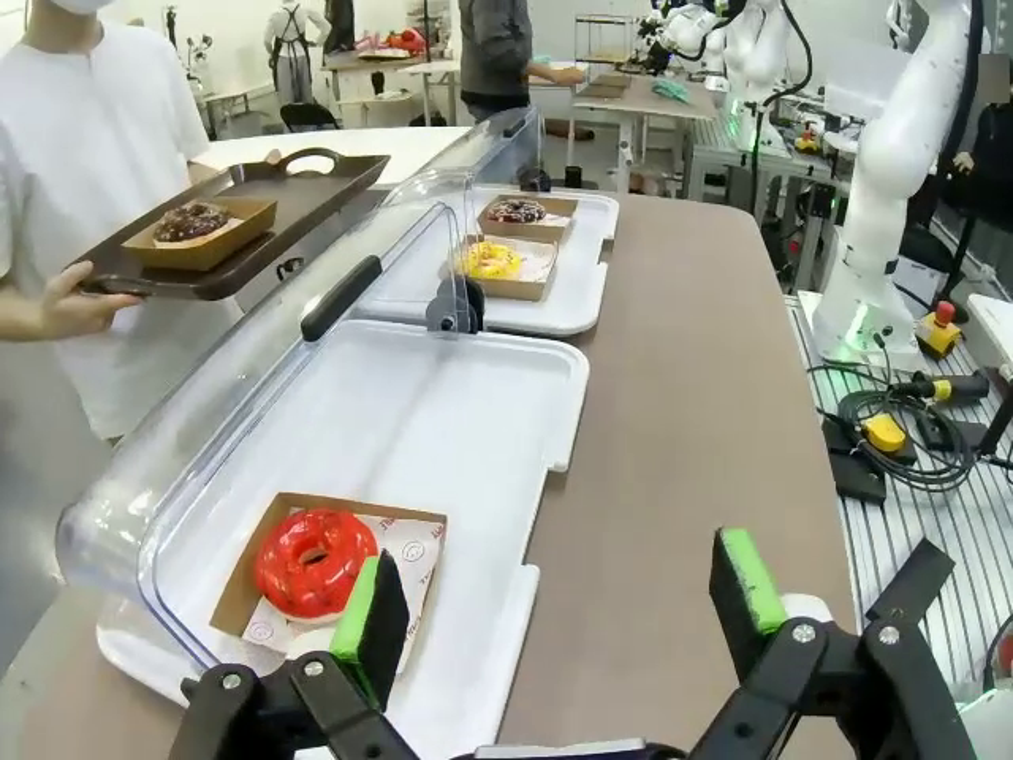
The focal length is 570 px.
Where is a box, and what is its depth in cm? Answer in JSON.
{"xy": [550, 230], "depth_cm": 84.2}
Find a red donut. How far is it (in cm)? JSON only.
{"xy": [311, 558], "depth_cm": 38.3}
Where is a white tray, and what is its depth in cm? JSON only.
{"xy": [399, 415], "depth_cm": 54.6}
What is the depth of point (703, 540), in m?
0.43
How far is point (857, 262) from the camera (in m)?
0.81
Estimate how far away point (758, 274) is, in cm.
79.5
